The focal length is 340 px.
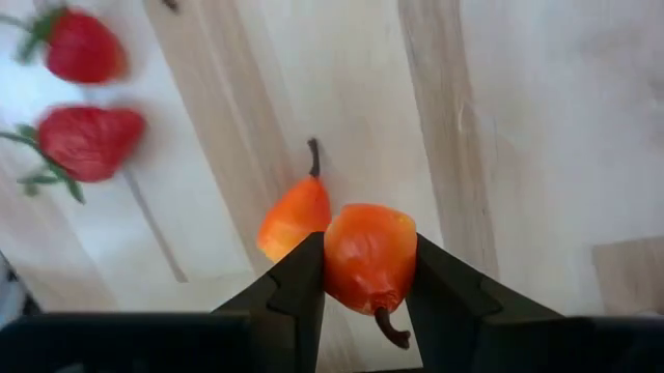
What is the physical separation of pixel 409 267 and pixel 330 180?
2.40 inches

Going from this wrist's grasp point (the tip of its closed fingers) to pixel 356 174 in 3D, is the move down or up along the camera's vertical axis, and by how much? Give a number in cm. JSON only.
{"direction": "up", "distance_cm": 2.4}

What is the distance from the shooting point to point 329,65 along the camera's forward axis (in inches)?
4.87

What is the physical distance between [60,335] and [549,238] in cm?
15.5

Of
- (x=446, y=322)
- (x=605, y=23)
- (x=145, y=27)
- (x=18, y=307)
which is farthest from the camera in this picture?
(x=18, y=307)

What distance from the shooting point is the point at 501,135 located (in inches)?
4.90

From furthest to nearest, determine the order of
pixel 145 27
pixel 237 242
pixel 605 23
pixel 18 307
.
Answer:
pixel 18 307, pixel 237 242, pixel 145 27, pixel 605 23

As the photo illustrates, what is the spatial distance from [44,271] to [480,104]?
235 mm

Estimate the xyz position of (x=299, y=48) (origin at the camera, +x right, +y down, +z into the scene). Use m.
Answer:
(-0.012, -0.051, 0.123)

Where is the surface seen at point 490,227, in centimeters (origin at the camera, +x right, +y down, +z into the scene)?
(6.5, 1.6, 13.8)

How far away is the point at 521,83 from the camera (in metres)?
0.117

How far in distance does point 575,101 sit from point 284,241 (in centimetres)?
11.3

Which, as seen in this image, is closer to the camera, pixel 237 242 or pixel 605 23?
pixel 605 23

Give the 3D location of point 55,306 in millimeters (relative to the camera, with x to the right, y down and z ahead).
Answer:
(-160, 68, 194)

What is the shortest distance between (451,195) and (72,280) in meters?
0.203

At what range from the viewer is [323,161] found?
0.138 metres

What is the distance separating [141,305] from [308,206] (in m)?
0.125

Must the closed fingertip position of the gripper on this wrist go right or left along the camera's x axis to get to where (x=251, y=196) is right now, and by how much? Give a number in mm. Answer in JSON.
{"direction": "left", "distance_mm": 46}

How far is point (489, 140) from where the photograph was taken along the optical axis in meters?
0.126

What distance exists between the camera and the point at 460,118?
12.4 cm

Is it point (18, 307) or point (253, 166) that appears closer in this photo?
point (253, 166)

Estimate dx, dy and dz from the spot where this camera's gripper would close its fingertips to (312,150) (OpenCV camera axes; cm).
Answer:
(-1.8, -3.4, 2.8)

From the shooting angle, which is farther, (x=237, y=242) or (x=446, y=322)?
(x=237, y=242)

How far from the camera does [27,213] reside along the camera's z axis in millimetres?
171

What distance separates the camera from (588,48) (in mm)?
110

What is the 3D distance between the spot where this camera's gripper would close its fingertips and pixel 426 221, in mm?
44

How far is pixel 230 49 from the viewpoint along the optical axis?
12.6 cm
